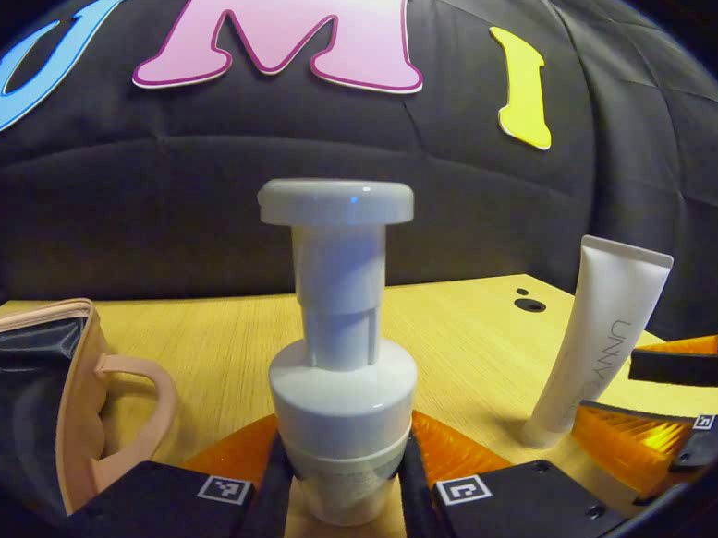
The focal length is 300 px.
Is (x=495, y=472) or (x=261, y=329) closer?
(x=495, y=472)

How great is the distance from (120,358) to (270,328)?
184mm

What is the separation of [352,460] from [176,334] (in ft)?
1.007

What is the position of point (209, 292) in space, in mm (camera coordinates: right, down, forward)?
(-206, 35, 375)

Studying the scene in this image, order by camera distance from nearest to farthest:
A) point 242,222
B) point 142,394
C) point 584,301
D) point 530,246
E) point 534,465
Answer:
1. point 534,465
2. point 584,301
3. point 142,394
4. point 242,222
5. point 530,246

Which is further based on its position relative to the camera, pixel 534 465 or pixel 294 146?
pixel 294 146

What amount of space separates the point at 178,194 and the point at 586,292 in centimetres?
39.1

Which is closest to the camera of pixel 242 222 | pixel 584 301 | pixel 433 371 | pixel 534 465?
pixel 534 465

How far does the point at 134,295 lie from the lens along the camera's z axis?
339 millimetres

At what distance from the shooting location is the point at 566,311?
40.9 cm

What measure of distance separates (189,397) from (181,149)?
0.292 m

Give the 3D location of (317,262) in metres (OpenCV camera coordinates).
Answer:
(-0.010, -0.002, 0.069)

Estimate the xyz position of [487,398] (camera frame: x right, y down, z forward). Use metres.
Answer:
(0.115, 0.130, 0.227)

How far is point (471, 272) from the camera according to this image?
1.659 ft

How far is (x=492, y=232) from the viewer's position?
47.6 cm

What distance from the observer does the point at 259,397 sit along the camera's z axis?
0.221m

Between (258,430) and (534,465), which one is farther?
(258,430)

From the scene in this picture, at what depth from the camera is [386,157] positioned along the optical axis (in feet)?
1.178

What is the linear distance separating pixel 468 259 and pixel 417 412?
407 mm

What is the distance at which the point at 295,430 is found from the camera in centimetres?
7.6

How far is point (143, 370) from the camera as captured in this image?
16.5 centimetres

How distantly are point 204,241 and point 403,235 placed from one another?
10.60 inches

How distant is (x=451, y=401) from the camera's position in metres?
0.225
